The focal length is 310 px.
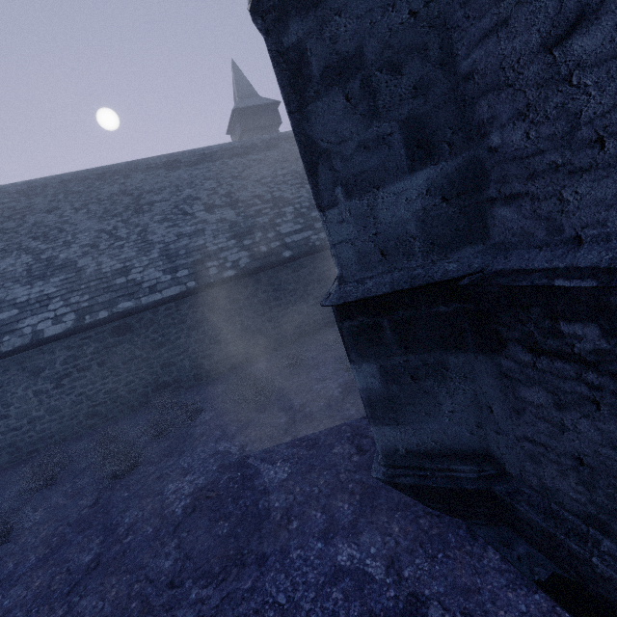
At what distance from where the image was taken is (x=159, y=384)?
366 inches

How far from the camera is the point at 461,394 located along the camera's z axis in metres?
2.84

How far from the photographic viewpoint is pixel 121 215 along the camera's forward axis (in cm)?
1154

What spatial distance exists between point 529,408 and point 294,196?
11865 millimetres

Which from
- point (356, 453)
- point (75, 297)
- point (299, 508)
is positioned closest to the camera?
point (299, 508)

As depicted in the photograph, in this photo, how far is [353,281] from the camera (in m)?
2.96

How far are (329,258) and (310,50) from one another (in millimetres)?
8436

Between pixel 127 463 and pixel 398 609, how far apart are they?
544 cm

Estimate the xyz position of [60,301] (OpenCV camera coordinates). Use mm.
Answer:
(-7135, -208, 8867)

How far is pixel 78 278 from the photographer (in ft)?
31.0

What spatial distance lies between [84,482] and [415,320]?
7202mm

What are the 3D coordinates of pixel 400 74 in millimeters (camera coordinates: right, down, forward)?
(695, -1766, 2330)

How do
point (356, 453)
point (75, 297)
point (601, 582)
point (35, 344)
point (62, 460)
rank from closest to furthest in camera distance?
point (601, 582) → point (356, 453) → point (62, 460) → point (35, 344) → point (75, 297)

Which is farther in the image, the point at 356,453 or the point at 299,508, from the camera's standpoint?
the point at 356,453

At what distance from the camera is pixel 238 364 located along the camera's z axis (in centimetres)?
1009

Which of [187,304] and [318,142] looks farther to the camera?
[187,304]

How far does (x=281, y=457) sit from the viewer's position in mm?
4961

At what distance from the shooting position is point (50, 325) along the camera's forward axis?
834 cm

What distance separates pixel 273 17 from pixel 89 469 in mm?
7877

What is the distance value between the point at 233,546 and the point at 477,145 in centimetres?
474

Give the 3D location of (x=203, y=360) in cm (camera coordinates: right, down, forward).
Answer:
(-329, 162, 970)

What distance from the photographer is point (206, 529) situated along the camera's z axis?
4016 millimetres

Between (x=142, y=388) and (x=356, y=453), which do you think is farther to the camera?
(x=142, y=388)
